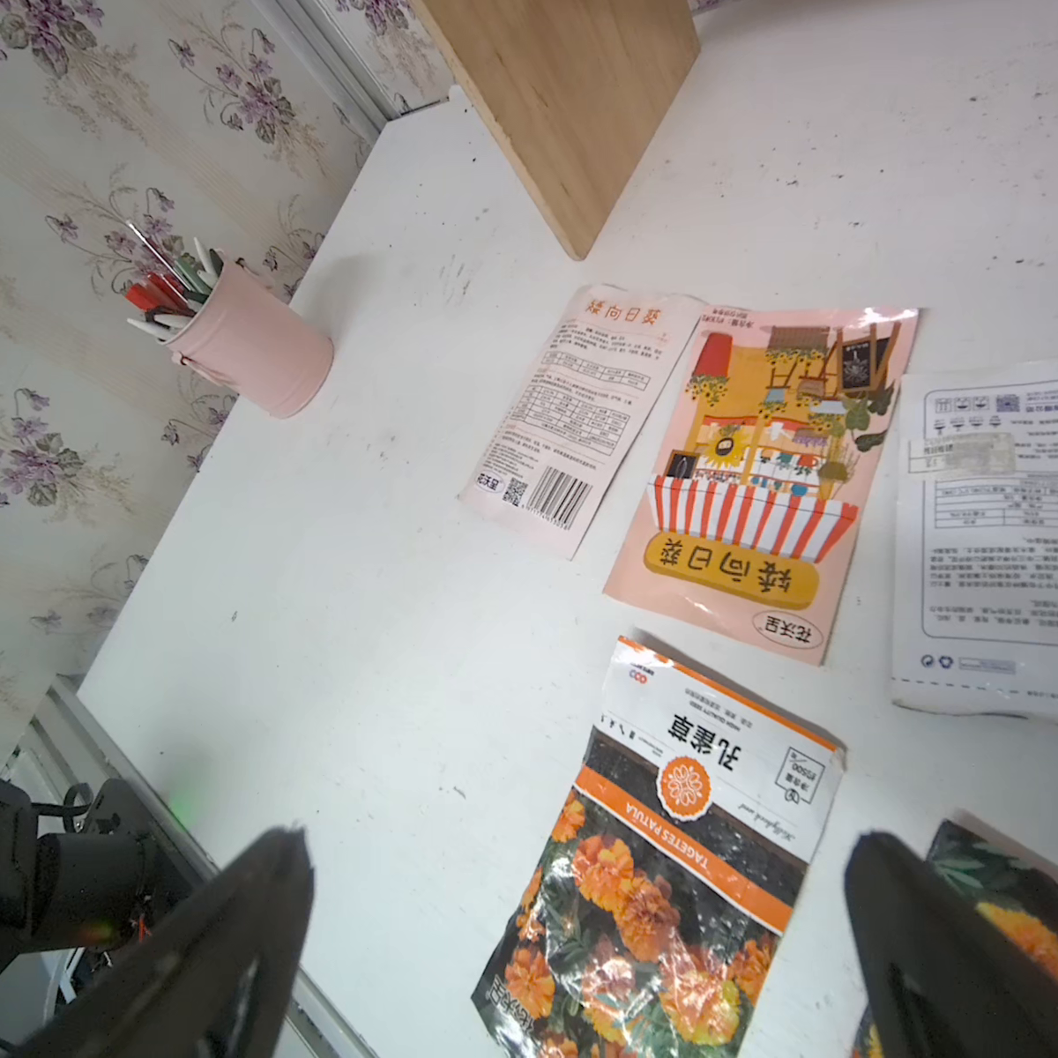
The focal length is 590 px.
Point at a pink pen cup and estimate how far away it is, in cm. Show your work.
Location: (250, 346)
Opposite edges: (225, 386), (288, 307)
Apparent size = sqrt((288 - 225)^2 + (386 - 307)^2) = 101 px
Actual size ≈ 8.7 cm
Distance from the camera = focal length * actual size / apparent size = 590 * 8.7 / 101 = 50.8 cm
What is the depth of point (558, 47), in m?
0.378
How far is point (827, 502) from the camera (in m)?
0.281
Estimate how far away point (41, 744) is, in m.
0.576
